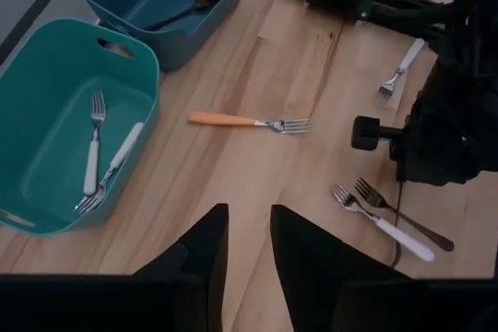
jaw tip to the orange-handled fork located at column 297, row 125 distance ... 42 centimetres
gripper approach distance the dark fork located at column 365, row 189 ... 34 centimetres
the dark fork located at column 365, row 189 left-right relation to gripper ... right
the silver fork located at column 345, row 197 separation from fingertips ... 40 centimetres
